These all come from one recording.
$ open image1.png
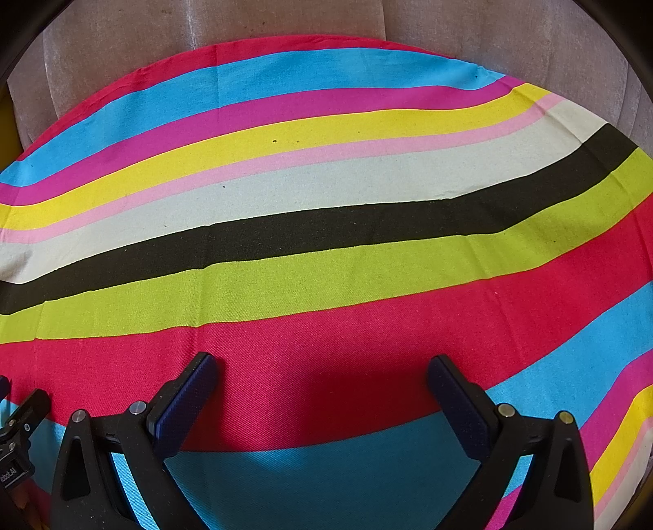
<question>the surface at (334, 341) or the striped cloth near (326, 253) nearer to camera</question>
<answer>the surface at (334, 341)</answer>
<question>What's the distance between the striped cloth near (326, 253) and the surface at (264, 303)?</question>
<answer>48 millimetres</answer>
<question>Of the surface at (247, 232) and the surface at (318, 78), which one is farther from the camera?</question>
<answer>the surface at (318, 78)</answer>
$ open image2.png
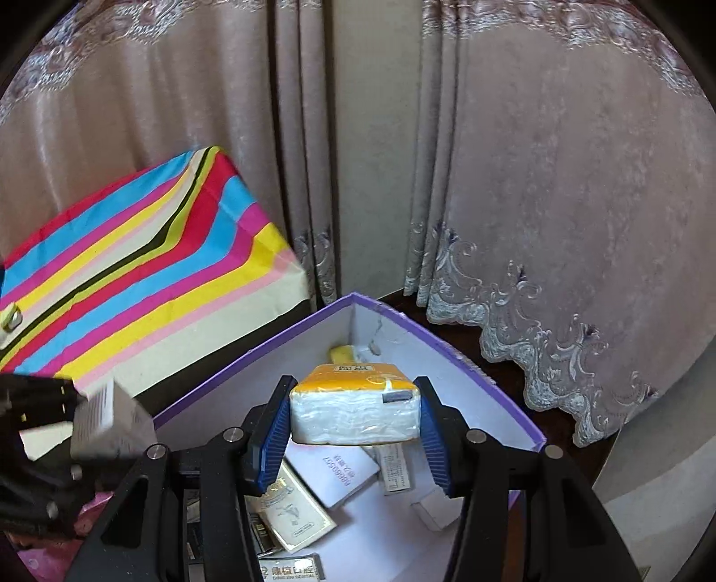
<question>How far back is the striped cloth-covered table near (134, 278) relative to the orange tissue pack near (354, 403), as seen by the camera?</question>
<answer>246 millimetres</answer>
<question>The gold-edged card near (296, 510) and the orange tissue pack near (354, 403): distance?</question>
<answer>159 millimetres</answer>
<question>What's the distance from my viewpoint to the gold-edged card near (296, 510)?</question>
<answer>175 millimetres</answer>
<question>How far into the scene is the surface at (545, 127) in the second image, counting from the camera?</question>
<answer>398 millimetres</answer>
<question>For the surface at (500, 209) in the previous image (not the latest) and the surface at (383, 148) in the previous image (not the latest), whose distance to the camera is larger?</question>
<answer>the surface at (383, 148) in the previous image (not the latest)</answer>
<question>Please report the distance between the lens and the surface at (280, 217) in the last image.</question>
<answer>655 millimetres</answer>
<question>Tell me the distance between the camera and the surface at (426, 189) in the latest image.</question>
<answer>772 millimetres</answer>
